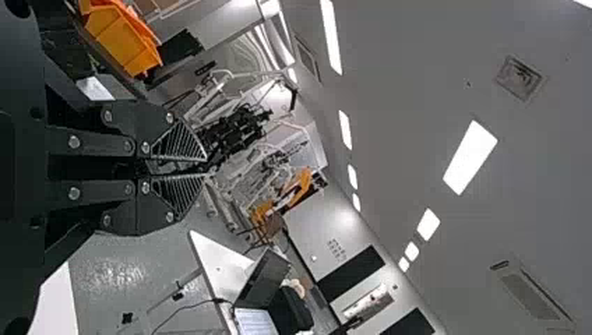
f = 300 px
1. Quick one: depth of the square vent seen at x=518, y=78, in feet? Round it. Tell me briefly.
7 ft or so.
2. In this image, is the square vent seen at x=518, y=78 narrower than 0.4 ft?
no
